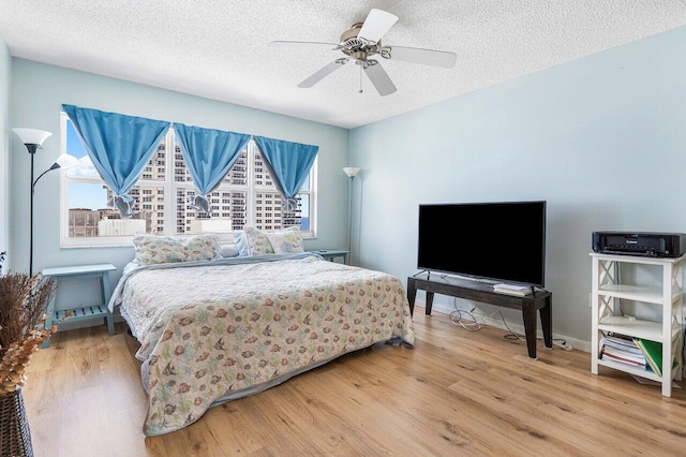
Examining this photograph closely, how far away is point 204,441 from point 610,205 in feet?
10.9

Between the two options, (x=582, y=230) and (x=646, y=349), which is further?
(x=582, y=230)

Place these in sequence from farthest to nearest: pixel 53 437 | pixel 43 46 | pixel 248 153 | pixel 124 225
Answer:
pixel 248 153 > pixel 124 225 > pixel 43 46 > pixel 53 437

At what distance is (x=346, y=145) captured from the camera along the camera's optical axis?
5383mm

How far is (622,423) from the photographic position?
6.17 ft

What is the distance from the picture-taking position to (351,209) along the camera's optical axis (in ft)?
17.6

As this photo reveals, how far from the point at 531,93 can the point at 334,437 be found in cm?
333

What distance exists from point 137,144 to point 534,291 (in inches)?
160

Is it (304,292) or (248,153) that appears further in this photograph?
(248,153)

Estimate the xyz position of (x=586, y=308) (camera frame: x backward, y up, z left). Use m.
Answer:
(-2.91, -0.68, -2.09)

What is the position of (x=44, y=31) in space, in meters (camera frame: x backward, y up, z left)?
(-2.58, 1.49, 2.26)

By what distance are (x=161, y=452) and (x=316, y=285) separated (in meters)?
1.32

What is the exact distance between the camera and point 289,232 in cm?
423

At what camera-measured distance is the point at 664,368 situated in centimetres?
218

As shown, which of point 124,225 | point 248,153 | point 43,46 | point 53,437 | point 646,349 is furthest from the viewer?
point 248,153

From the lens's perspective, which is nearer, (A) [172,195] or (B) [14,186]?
(B) [14,186]

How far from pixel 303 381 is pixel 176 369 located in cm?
87

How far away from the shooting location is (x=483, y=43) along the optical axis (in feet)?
8.68

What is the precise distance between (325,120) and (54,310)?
378 centimetres

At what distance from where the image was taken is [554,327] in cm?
313

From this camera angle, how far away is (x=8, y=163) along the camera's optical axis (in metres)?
2.90

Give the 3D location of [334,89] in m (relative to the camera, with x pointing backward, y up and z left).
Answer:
(-3.61, 1.47, 0.09)

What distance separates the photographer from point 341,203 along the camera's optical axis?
5305mm
